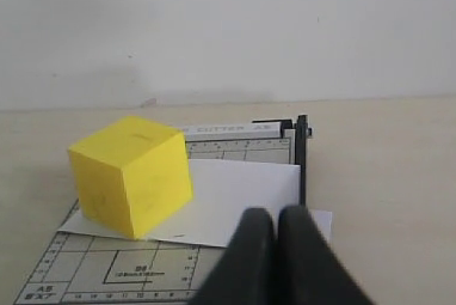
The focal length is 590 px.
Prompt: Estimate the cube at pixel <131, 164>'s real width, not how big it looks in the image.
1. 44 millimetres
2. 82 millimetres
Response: 2

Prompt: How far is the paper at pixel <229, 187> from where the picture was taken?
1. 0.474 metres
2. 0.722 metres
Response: 1

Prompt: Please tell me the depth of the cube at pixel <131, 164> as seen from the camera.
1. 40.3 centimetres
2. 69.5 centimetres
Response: 1

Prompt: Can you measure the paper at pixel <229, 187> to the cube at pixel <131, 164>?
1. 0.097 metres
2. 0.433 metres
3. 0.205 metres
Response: 1

